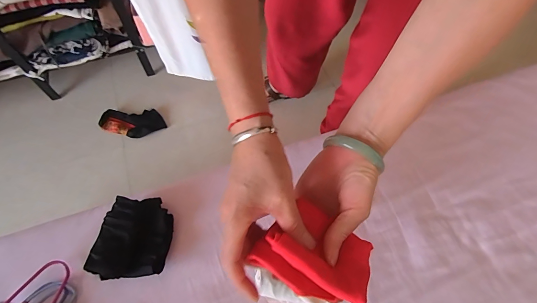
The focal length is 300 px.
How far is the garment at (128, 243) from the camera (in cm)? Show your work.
Opposite edges: (90, 249), (169, 249)
Actual span ≈ 10.7 cm
Span in pixels = 169 - 90 = 79 px
Distance from the camera = focal length · actual span / span in pixels = 300 · 10.7 / 79 = 40.6 cm
